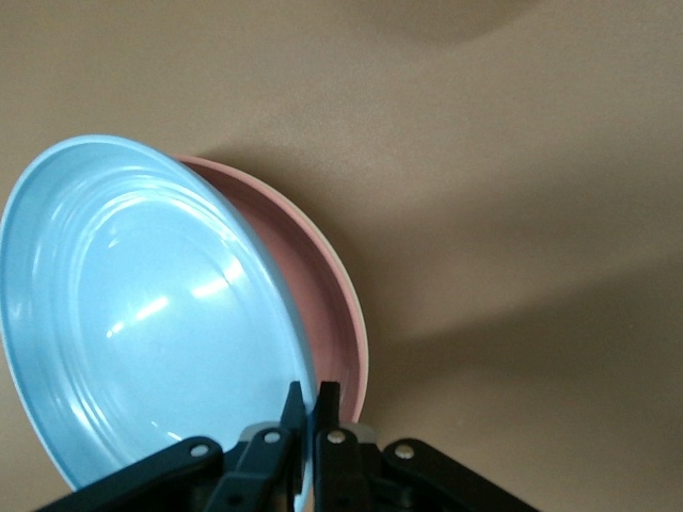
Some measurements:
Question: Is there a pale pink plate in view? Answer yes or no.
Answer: Yes.

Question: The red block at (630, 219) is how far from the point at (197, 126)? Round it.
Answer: I can't answer that: there isn't a red block in the photo.

